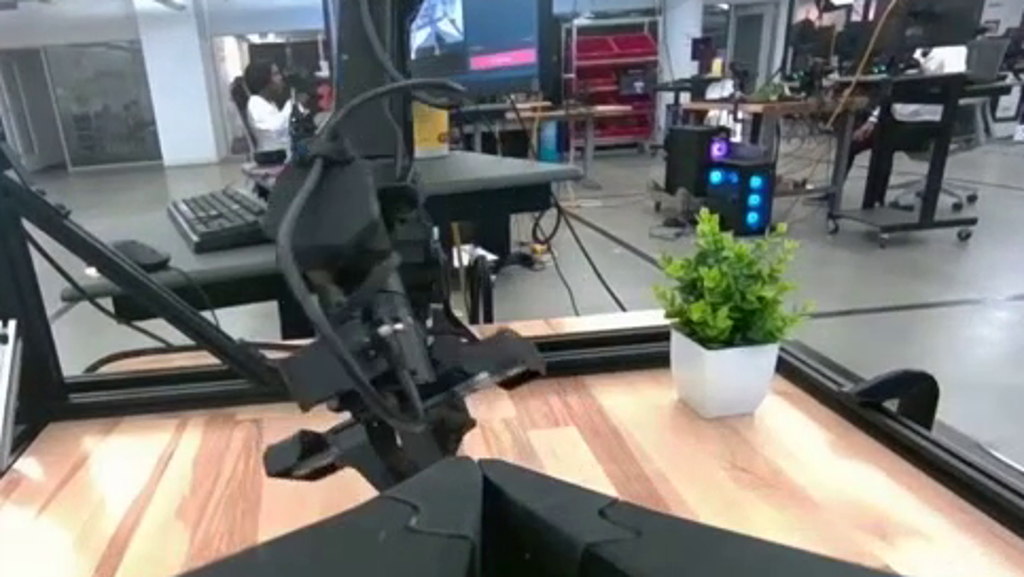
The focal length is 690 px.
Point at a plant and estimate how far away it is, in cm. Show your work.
Pixel: (724, 300)
Opposite edges: (724, 232), (735, 344)
Span in pixels = sqrt((735 - 724)^2 + (344 - 232)^2) = 113 px
Physical span: about 9.2 cm
Depth = focal length * physical span / span in pixels = 690 * 9.2 / 113 = 56.2 cm
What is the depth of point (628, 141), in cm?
498.8
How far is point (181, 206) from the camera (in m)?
1.21
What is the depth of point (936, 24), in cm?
345.1
